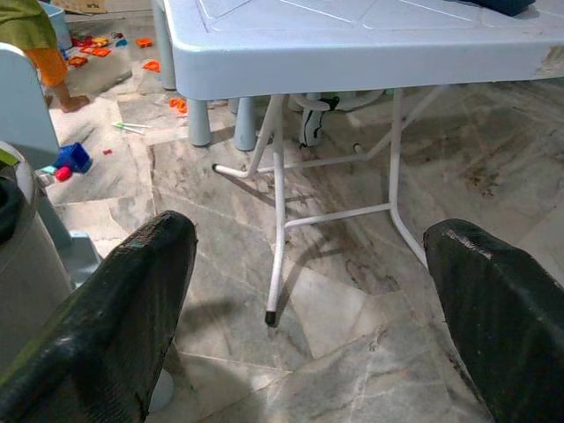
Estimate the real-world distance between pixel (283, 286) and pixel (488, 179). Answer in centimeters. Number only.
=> 91.6
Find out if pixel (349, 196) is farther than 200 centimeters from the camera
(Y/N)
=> N
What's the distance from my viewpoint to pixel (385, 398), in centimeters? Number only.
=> 81.3
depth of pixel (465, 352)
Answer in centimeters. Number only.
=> 8.4
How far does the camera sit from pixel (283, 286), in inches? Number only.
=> 38.0
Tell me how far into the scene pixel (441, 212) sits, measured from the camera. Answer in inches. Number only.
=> 47.3
